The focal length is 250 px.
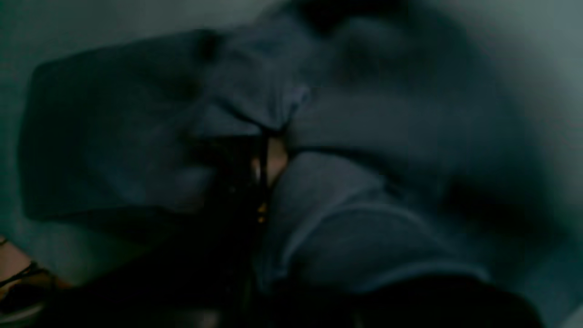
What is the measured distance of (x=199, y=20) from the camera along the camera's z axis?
188 millimetres

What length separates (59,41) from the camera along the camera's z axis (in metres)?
0.227

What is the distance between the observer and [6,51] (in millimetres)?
246
